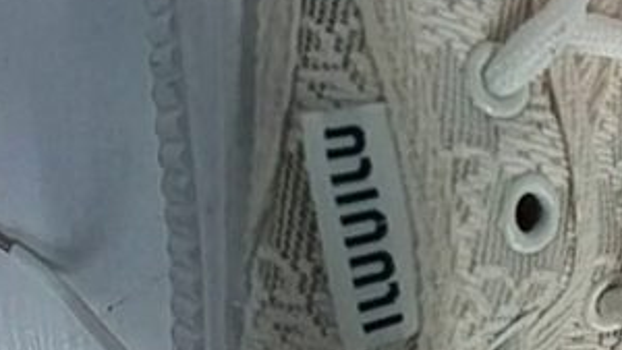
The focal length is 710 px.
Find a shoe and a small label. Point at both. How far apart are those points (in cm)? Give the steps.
Shoe: pixel (465, 237), depth ≈ 7.6 cm
Small label: pixel (359, 197), depth ≈ 7.4 cm
Offset in the image plane ≈ 1.3 cm
Depth offset = 7.6 − 7.4 = 0.2 cm
Distance = √(offset in the image plane² + depth offset²) = √(1.3² + 0.2²) = 1.3 cm
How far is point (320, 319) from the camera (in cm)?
7.4
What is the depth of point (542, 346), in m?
0.081
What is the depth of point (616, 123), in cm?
8.3
